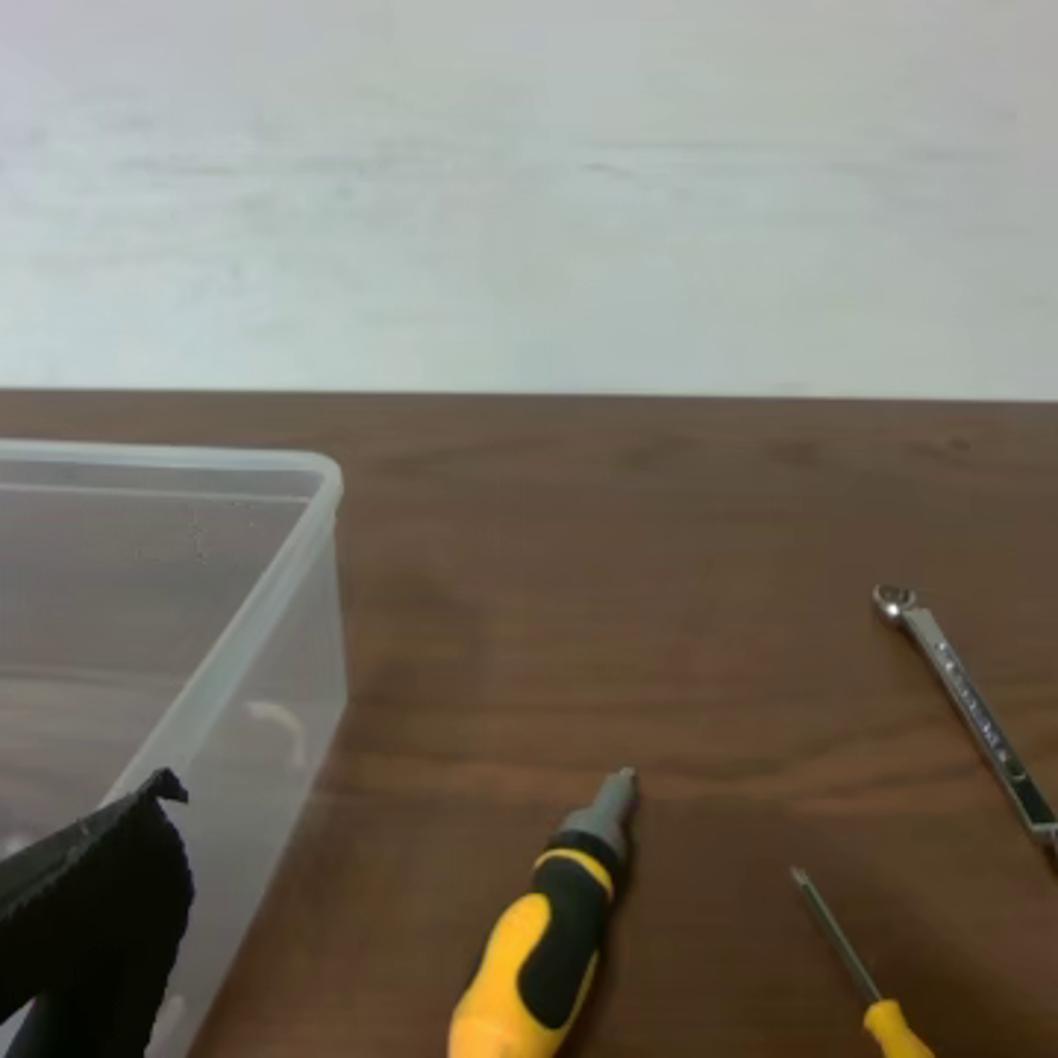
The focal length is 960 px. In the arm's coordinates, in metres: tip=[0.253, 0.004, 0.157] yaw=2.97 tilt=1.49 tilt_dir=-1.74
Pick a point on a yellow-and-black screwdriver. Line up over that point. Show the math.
Yellow-and-black screwdriver: pixel (527, 994)
Spot straight below the gripper: below the picture
Gap right in the picture ~ -0.027 m
Gap up in the picture ~ 0.081 m
Picture right, in the arm's axes = (cos(yaw), sin(yaw)) = (cos(2.97), sin(2.97)) = (-0.985, 0.171)
Picture up, in the arm's axes = (-sin(yaw), cos(yaw)) = (-0.171, -0.985)
Move = gap right * picture right + gap up * picture up = -0.027 * (-0.985, 0.171) + 0.081 * (-0.171, -0.985) = (0.013, -0.084) m
New position = tip + move = (0.253, 0.004) + (0.013, -0.084) = (0.266, -0.080) m
Length of the move = sqrt(0.013**2 + (-0.084)**2) = 0.085 m
Already lined up (within 0.02 m)? 0.085 >= 0.02, so no
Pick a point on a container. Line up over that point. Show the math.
Container: pixel (24, 618)
Spot straight below the gripper: below the picture
Gap right in the picture ~ -0.234 m
Gap up in the picture ~ 0.230 m
Picture right, in the arm's axes = (cos(yaw), sin(yaw)) = (cos(2.97), sin(2.97)) = (-0.985, 0.171)
Picture up, in the arm's axes = (-sin(yaw), cos(yaw)) = (-0.171, -0.985)
Move = gap right * picture right + gap up * picture up = -0.234 * (-0.985, 0.171) + 0.230 * (-0.171, -0.985) = (0.191, -0.267) m
New position = tip + move = (0.253, 0.004) + (0.191, -0.267) = (0.444, -0.263) m
Length of the move = sqrt(0.191**2 + (-0.267)**2) = 0.328 m
Already lined up (within 0.02 m)? 0.328 >= 0.02, so no
